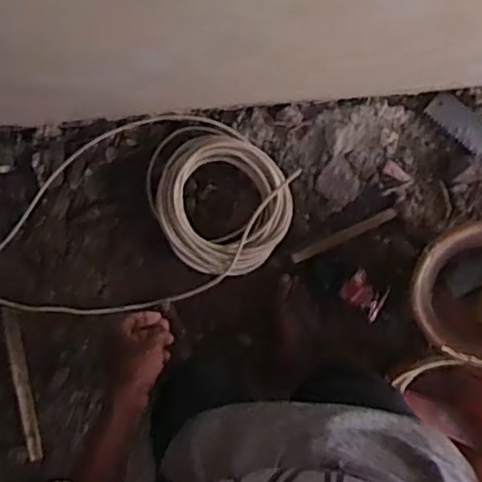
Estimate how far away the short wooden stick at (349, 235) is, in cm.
145.8
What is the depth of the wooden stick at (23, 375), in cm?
144.4
